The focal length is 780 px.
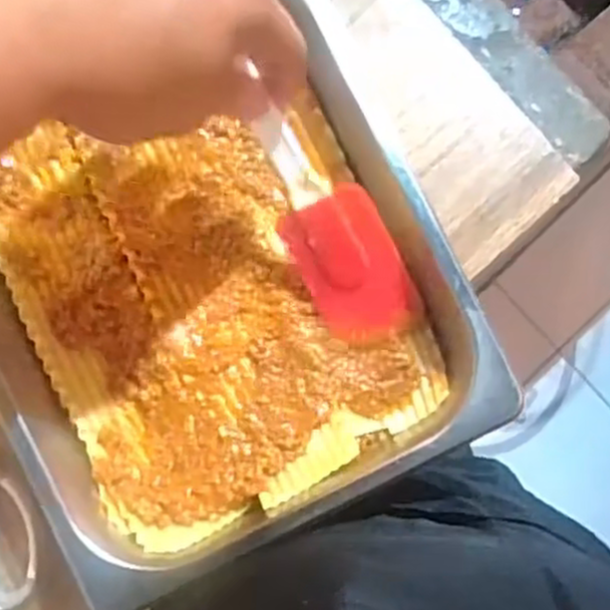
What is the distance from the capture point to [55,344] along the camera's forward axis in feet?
1.57

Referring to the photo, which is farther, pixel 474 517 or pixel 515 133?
pixel 515 133

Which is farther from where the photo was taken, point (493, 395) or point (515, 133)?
point (515, 133)

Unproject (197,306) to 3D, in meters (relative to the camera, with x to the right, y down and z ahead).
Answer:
(-0.064, 0.002, 0.483)

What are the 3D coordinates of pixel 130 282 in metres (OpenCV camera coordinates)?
(-0.103, -0.012, 0.483)

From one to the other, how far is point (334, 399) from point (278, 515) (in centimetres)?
7.7

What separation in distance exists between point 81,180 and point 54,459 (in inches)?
6.60

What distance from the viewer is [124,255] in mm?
485

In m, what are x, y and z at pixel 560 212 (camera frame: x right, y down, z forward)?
(0.467, -0.169, 1.401)

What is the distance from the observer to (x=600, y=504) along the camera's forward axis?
1378mm

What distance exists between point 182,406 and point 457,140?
0.25m

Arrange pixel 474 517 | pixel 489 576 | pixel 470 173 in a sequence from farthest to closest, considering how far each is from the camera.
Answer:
pixel 470 173 > pixel 474 517 > pixel 489 576

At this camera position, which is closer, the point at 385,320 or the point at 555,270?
the point at 385,320

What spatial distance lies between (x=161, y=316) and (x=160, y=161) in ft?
0.32

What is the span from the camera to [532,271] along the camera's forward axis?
55.35 inches

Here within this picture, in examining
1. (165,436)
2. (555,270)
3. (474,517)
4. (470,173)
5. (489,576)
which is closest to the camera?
(489,576)

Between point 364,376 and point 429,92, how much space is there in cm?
19.9

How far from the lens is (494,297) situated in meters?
1.42

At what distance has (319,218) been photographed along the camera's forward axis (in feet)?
1.49

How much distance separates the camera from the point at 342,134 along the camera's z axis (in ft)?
1.60

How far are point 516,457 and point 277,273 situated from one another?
106.1cm

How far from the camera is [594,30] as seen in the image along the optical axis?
2.636 feet

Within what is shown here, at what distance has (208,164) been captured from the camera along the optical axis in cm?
50.0
